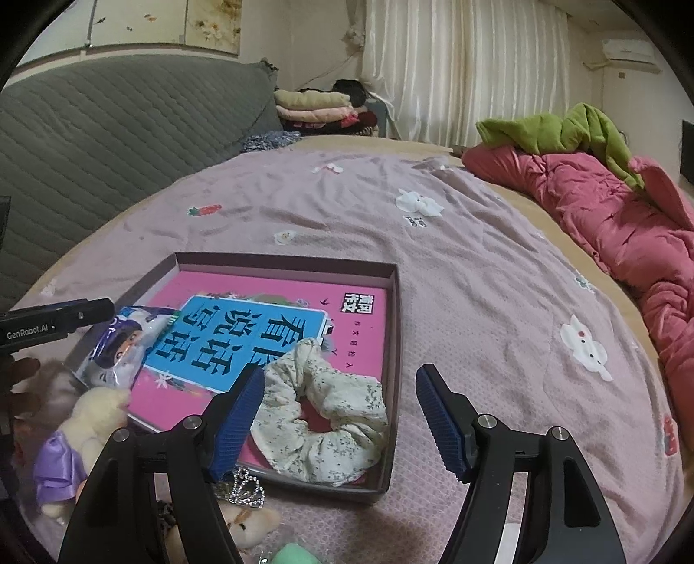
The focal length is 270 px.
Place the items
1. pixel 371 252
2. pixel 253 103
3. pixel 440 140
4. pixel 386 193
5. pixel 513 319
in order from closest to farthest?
pixel 513 319, pixel 371 252, pixel 386 193, pixel 253 103, pixel 440 140

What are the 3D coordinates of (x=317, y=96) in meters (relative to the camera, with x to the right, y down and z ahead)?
(-0.167, -1.326, 1.403)

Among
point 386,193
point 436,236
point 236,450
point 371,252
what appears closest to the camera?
point 236,450

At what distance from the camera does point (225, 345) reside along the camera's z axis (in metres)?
0.223

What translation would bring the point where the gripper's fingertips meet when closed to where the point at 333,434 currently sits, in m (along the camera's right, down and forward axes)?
(-0.006, 0.038, 0.002)

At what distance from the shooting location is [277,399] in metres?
0.158

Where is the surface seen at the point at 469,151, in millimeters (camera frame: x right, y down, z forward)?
(473, -544, 814)

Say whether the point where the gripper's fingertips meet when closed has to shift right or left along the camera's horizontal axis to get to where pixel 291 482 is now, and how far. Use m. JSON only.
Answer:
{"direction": "left", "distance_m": 0.026}

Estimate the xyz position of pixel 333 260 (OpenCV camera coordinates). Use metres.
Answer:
(-0.010, -0.040, 0.293)

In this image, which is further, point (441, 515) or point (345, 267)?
point (345, 267)

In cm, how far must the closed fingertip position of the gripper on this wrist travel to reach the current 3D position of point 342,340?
10.2

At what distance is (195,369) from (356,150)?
1.075 metres

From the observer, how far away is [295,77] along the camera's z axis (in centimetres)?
185.1

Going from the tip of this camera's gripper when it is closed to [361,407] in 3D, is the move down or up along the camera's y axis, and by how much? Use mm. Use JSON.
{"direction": "down", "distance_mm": 20}

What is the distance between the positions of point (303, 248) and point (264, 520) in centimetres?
31.2

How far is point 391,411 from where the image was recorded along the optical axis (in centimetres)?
14.7

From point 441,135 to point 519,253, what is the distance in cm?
243.7

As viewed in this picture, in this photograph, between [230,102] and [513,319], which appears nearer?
[513,319]

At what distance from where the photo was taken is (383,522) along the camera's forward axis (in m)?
0.112

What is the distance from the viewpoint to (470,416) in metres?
0.075

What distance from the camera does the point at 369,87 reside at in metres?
1.979

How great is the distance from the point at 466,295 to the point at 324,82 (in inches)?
105.22

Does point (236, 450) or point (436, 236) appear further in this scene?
point (436, 236)

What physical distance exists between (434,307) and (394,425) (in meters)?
0.153

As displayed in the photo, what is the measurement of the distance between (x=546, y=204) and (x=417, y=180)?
1.354 feet

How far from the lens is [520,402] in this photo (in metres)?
0.170

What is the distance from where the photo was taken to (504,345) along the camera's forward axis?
21.8 cm
